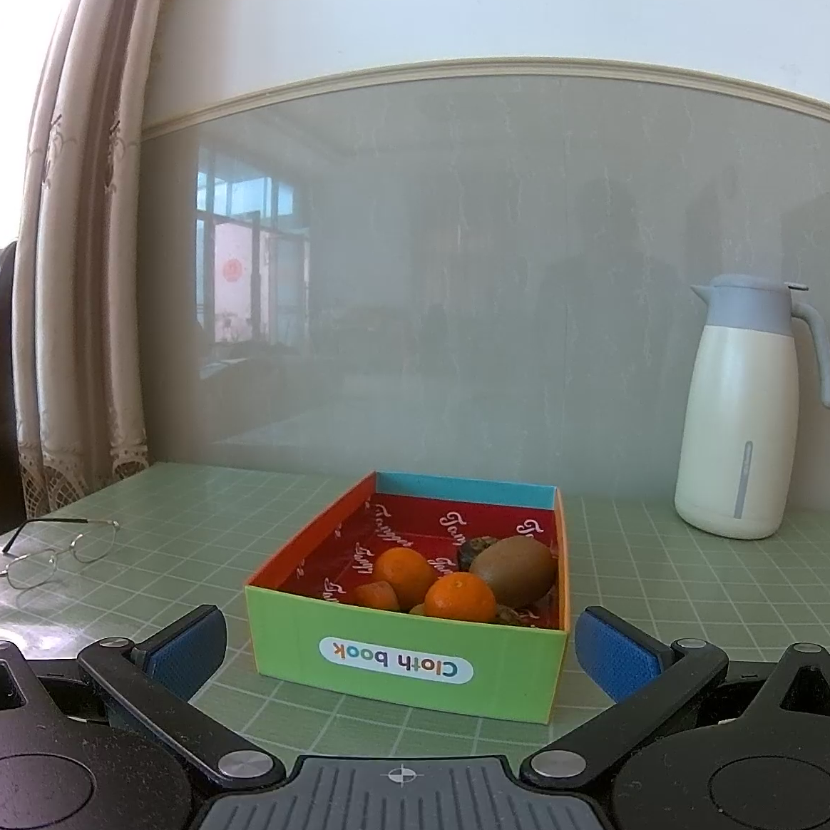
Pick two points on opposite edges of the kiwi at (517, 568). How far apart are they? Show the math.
Real size: about 5.0 cm
Edge pixels: (494, 542), (542, 597)
Apparent size = sqrt((542 - 494)^2 + (597 - 542)^2) = 73 px
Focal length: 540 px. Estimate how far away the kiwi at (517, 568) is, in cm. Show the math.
Distance = focal length * real size / apparent size = 540 * 5.0 / 73 = 37.0 cm
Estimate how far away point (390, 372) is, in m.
0.666
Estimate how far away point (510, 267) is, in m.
0.593
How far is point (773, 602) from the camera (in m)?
0.352
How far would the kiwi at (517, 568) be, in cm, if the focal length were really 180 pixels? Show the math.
Distance = focal length * real size / apparent size = 180 * 5.0 / 73 = 12.3 cm
